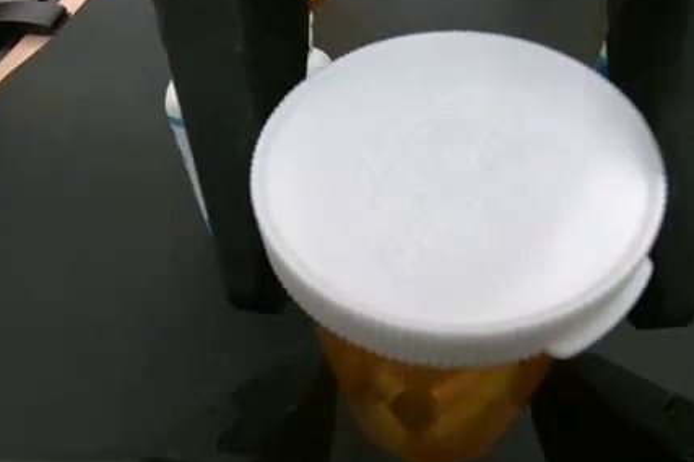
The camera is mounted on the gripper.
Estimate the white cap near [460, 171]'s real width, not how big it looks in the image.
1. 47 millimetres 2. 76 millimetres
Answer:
1. 47 millimetres
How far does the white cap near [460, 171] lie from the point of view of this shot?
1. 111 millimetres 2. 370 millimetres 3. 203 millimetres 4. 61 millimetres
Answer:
4. 61 millimetres
